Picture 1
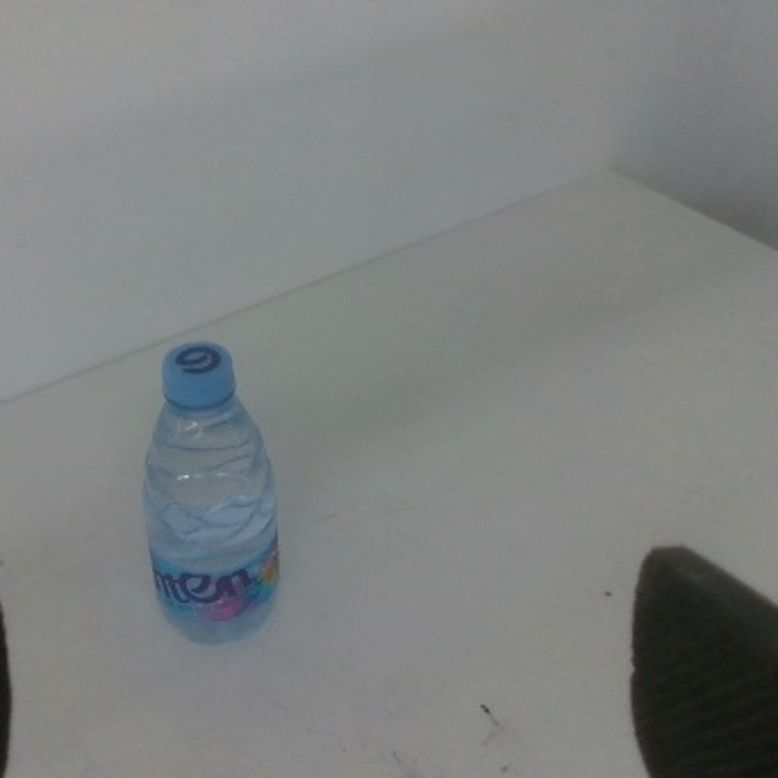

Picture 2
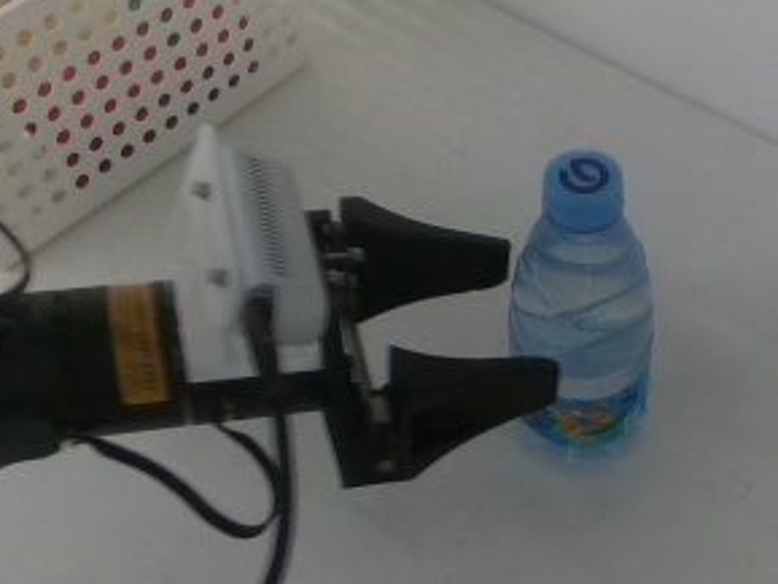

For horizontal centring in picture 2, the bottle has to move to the left.
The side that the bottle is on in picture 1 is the left.
